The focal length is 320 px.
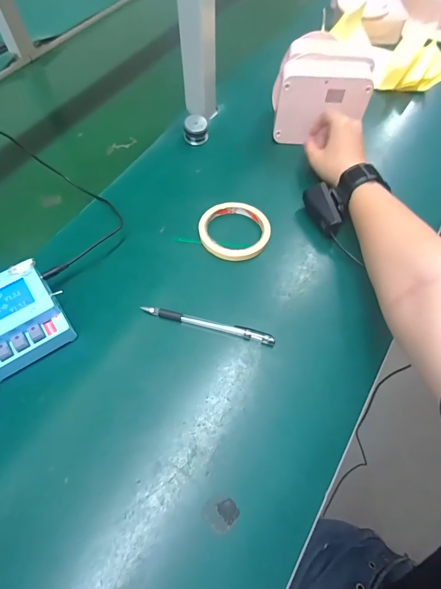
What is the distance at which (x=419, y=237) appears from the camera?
0.316 meters

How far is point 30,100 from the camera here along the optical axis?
740mm

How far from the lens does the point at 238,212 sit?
0.469 meters

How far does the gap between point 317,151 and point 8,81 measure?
678 mm

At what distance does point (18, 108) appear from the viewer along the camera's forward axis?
2.392 feet

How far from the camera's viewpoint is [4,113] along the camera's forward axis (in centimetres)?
70.9

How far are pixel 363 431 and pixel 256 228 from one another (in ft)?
1.418

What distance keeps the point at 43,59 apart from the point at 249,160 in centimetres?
55.8

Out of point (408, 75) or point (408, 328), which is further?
point (408, 75)

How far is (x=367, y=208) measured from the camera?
386mm

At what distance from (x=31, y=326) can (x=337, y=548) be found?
1.479 ft

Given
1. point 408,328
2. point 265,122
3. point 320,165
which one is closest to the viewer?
point 408,328

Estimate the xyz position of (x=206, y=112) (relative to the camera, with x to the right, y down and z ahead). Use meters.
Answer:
(-0.025, -0.296, 0.562)

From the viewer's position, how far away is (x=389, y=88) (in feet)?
2.041

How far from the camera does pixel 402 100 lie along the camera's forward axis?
0.634 meters

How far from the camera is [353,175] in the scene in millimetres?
425

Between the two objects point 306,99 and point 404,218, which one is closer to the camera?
point 404,218

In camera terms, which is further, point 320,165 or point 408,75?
point 408,75

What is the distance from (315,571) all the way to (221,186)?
0.541m

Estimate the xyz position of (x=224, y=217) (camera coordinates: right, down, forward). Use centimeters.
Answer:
(0.5, -10.6, 46.6)

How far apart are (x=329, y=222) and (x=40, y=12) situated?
37.82 inches

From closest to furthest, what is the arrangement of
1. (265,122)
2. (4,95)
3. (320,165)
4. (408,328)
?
(408,328) < (320,165) < (265,122) < (4,95)

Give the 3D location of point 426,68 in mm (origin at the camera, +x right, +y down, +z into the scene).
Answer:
(368, -400, 632)
